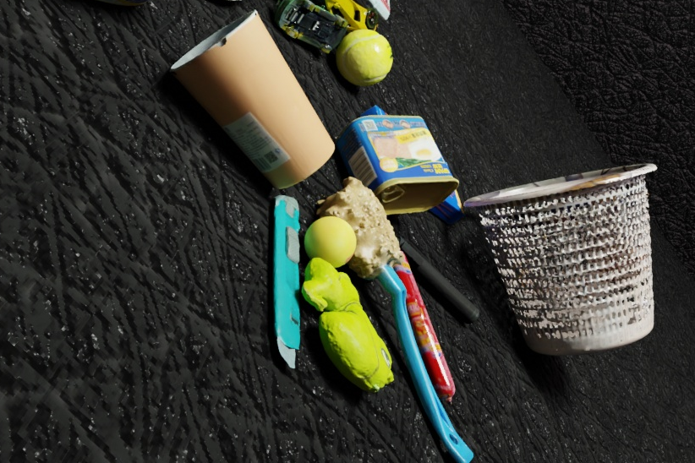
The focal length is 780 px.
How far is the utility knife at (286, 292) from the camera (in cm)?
55.5
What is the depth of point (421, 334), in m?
0.677
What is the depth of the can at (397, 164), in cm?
76.4
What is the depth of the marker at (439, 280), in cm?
76.7
